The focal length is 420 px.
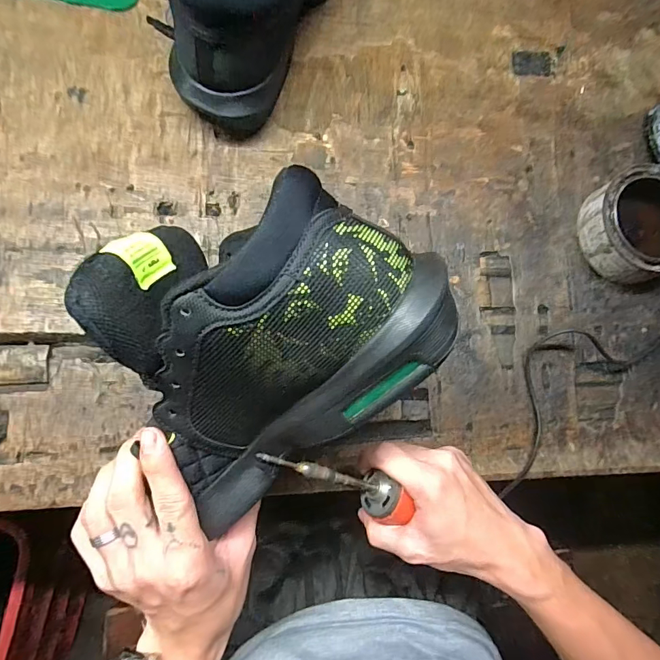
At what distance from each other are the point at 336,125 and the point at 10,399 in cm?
37.2

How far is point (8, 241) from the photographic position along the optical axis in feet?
1.252

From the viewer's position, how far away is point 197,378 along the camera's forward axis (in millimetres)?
216

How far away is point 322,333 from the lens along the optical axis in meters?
0.212

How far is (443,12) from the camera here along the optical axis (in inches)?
17.75

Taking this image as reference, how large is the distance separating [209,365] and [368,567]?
31.3 centimetres

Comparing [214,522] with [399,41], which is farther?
[399,41]

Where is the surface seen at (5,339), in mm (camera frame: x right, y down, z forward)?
(-264, 10, 368)

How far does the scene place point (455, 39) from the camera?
0.447 metres

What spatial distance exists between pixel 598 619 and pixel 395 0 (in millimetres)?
585

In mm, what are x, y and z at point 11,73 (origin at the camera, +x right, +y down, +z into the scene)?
(-273, -220, 408)

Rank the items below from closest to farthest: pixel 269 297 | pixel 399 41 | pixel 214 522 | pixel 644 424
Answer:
pixel 269 297, pixel 214 522, pixel 644 424, pixel 399 41

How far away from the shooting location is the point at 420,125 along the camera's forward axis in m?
0.426

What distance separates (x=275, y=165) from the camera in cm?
40.9

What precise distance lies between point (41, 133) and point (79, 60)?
7.5 centimetres

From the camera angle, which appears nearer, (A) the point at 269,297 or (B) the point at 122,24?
(A) the point at 269,297

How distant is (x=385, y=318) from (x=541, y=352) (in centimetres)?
25.4

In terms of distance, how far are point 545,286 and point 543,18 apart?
11.62 inches

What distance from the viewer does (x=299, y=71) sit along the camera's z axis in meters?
0.427

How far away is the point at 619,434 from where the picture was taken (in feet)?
1.261

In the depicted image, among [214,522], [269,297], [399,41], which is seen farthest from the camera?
[399,41]

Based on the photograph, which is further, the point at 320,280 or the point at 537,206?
the point at 537,206

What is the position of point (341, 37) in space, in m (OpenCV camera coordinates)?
(0.014, -0.286, 0.437)
